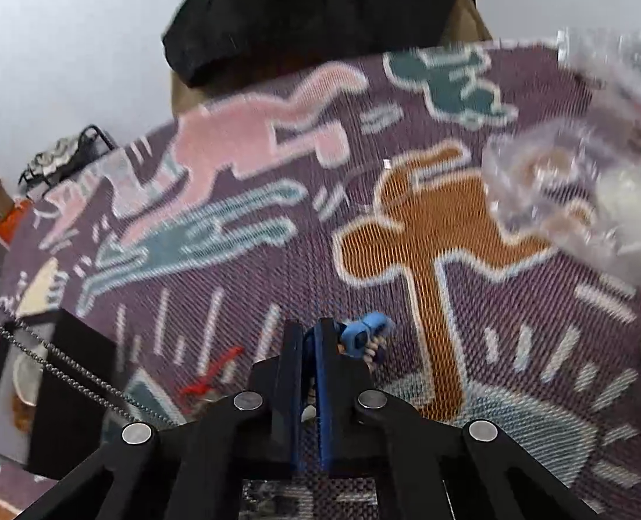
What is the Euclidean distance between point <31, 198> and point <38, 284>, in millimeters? Close to 1902 mm.
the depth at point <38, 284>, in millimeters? That's 333 mm.
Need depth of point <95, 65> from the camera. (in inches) 50.5 in.
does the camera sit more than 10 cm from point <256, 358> Yes
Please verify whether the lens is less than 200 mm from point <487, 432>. Yes
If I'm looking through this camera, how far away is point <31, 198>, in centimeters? 159.3 cm.
